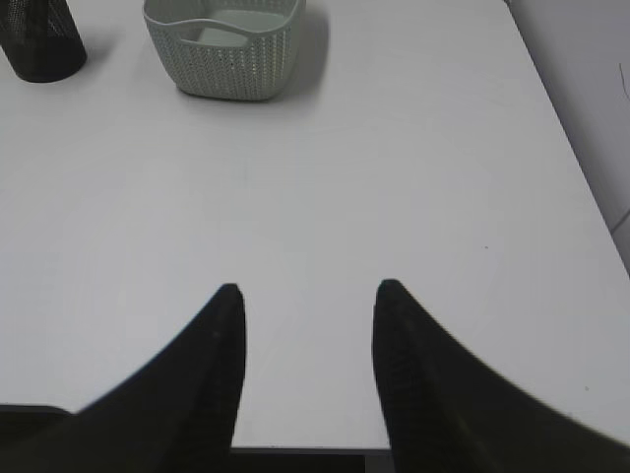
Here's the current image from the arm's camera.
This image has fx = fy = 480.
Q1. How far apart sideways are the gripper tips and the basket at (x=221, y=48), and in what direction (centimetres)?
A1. Left: 7.6 cm.

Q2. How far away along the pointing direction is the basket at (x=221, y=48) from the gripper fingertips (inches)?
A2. 14.8 in.

